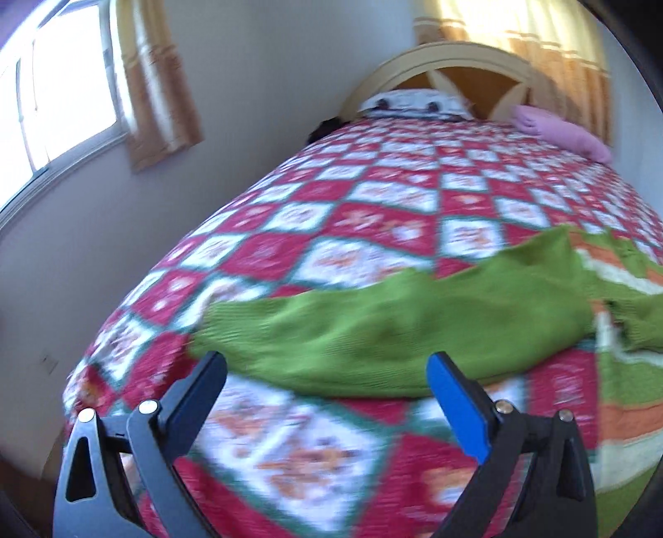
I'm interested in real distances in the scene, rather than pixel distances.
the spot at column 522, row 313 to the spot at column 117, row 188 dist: 1321 mm
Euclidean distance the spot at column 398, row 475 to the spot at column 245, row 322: 180 mm
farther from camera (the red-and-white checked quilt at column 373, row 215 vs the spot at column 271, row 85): The spot at column 271, row 85
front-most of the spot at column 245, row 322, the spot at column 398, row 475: The spot at column 398, row 475
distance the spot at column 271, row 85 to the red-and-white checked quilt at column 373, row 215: 1821 mm
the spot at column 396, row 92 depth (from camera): 1068 mm
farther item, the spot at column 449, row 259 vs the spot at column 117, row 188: The spot at column 117, row 188
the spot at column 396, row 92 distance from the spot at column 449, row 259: 1335 mm
